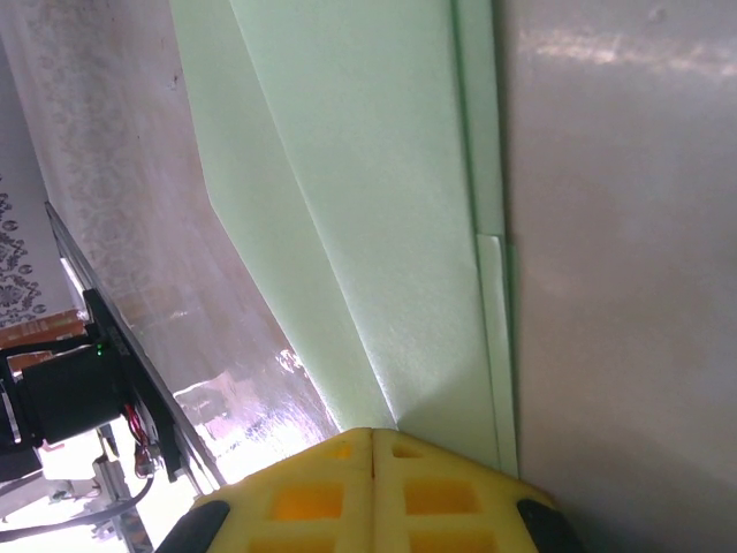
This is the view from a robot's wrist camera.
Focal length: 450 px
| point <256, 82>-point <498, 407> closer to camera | point <498, 407> |
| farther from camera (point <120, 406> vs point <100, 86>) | point <120, 406> |
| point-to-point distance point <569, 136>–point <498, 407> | 3.9 centimeters |
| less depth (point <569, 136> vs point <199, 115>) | point <569, 136> |
